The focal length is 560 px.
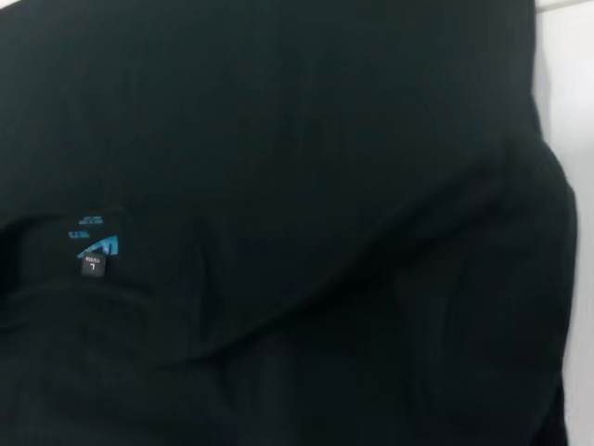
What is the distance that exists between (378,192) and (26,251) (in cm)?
24.8

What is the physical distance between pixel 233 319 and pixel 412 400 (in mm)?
99

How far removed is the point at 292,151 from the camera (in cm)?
31.1

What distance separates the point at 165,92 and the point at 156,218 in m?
0.102

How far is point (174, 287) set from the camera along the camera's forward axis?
1.010ft

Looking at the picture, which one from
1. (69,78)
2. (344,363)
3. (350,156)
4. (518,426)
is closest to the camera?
(518,426)

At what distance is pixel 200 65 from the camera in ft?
1.262

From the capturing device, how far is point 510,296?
226mm

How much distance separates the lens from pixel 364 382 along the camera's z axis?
0.236m

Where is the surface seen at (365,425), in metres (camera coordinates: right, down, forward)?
(0.025, 0.081, 0.229)

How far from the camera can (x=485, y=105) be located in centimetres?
26.8

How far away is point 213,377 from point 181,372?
2.0 centimetres

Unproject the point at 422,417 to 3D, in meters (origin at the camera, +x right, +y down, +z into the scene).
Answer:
(0.047, 0.075, 0.220)

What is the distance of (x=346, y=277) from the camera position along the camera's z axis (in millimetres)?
261

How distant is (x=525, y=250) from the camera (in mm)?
231

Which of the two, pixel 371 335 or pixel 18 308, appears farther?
pixel 18 308

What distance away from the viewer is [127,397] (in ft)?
0.948

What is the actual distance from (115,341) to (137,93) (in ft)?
0.604

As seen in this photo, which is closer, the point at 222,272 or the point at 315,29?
the point at 222,272

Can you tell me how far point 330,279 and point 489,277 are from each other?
0.233 ft

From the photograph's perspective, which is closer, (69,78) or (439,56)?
(439,56)

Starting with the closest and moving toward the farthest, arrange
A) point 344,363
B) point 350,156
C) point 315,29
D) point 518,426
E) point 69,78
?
point 518,426, point 344,363, point 350,156, point 315,29, point 69,78

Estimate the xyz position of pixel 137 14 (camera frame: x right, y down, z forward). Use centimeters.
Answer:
(-13.1, -16.7, 45.0)
